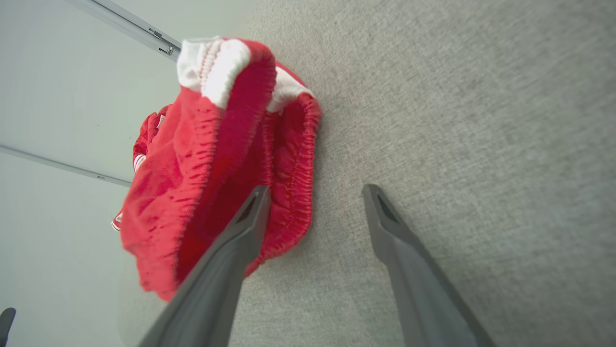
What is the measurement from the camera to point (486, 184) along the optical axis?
7.1 cm

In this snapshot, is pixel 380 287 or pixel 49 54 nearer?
pixel 380 287

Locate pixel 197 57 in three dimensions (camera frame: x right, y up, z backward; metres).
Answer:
(-0.043, 0.044, -0.091)

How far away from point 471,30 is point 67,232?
160.6cm

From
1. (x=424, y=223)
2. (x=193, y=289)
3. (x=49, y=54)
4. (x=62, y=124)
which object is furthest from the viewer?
(x=62, y=124)

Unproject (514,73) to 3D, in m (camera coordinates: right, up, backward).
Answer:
(0.061, 0.029, -0.068)

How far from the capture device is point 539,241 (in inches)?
2.44

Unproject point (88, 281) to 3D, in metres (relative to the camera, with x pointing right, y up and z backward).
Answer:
(-1.055, -0.525, -1.092)

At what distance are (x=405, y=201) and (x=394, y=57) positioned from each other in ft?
0.194

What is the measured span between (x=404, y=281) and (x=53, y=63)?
111.1 cm

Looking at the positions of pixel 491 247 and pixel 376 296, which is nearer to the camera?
pixel 491 247

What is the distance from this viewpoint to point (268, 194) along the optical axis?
10.3 cm

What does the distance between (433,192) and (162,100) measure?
1011 millimetres

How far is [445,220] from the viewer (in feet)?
0.255

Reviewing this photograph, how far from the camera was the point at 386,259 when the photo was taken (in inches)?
3.08

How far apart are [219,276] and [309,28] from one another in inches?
5.80

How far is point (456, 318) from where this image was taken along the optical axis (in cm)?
5.5

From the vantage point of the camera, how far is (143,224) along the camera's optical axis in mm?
92

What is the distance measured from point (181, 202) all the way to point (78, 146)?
4.470 feet

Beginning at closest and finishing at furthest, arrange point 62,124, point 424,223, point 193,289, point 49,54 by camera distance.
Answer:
point 193,289
point 424,223
point 49,54
point 62,124

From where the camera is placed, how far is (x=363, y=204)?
9.9 cm

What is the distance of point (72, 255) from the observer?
3.537ft

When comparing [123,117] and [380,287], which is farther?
[123,117]
